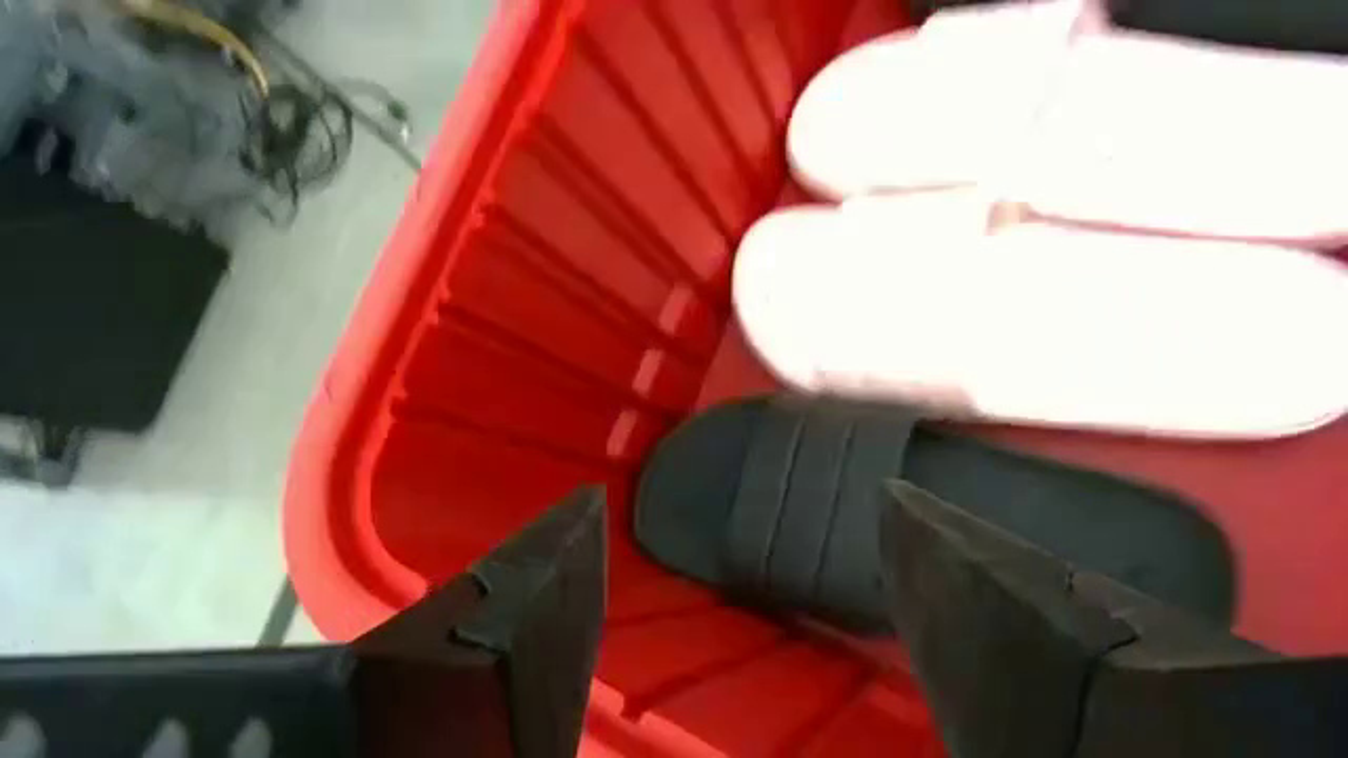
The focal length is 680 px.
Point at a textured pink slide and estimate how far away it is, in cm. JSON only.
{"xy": [1045, 325], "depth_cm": 28.0}
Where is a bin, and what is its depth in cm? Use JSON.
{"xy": [540, 340], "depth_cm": 24.6}
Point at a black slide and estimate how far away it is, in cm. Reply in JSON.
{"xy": [765, 474], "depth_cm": 28.9}
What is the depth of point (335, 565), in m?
0.18
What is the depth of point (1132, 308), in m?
0.27
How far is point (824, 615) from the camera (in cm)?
27.4
